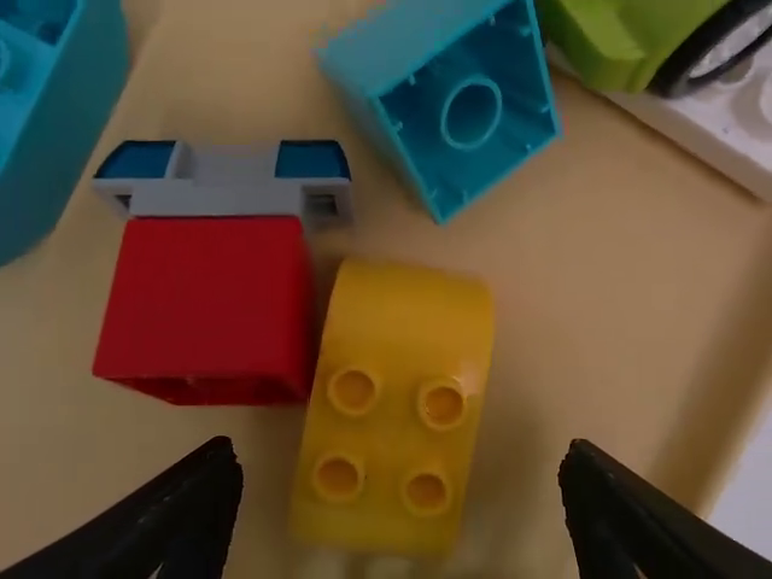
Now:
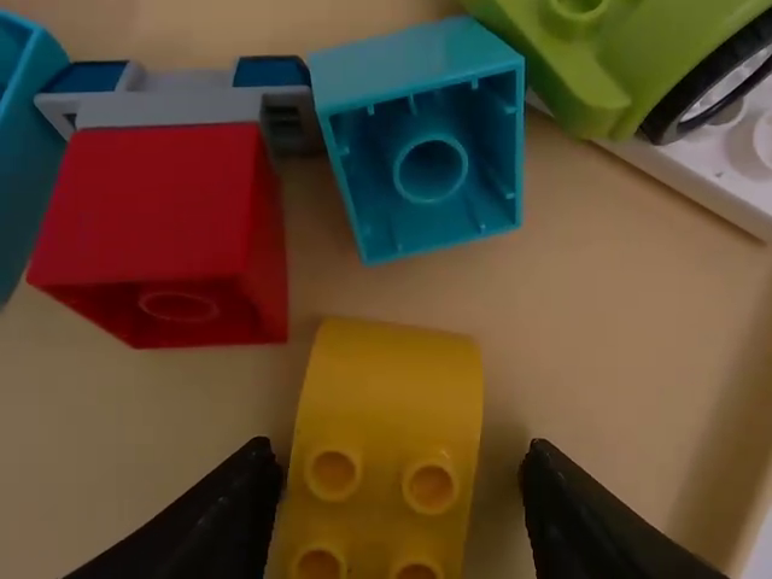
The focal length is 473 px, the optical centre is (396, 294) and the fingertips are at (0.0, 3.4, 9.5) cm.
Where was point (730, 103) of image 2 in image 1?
[740, 61]
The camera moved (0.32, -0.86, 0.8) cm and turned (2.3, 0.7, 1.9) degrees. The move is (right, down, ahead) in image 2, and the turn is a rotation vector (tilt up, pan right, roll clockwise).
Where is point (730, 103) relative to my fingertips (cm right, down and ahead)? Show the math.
In image 1: (740, 61)
Lens distortion: small
Corrected for the turn = (740, 61) rotated by (-2.3, -0.7, -1.9) degrees = (717, 75)
Parallax in y = 75 − 103 = -28 px
Pixels from centre = 75 − 294 = -219 px
Depth = (focal length × move down − pixels from centre × move ahead) ÷ parallax = (473 × (-0.86) − (-219) × 0.8) ÷ (-28) = (-406.78 − (-175.2)) ÷ (-28) = -231.58 ÷ (-28) = 8.3 cm
Right of the camera = (x − centre x) × depth ÷ focal length = (730 − 396) × 8.3 ÷ 473 = 5.9 cm
Down from the camera = (y − centre y) × depth ÷ focal length = (103 − 294) × 8.3 ÷ 473 = -3.4 cm
Offset = (right, down, depth) − fingertips = (5.9, -3.4, 8.3) − (0.0, 3.4, 9.5) = (5.9, -6.8, -1.2) cm
Between the fingers? no
